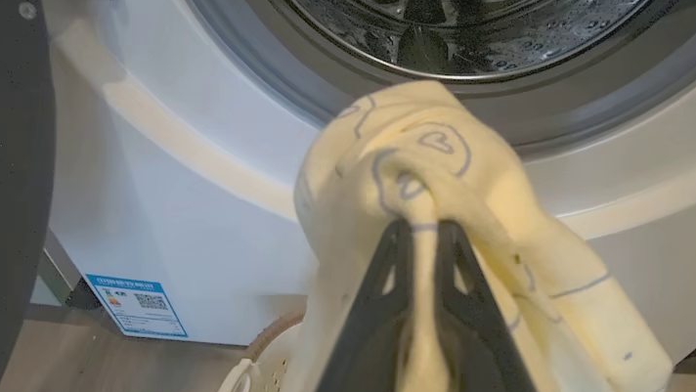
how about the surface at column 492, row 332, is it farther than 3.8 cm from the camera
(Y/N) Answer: Y
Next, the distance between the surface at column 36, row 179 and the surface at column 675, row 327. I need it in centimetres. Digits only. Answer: 52.0
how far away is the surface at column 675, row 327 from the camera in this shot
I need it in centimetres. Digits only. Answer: 42.4
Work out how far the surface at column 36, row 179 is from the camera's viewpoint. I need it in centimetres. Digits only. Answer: 27.2
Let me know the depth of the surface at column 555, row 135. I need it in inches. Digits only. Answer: 11.8
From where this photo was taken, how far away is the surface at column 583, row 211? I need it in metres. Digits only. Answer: 0.340
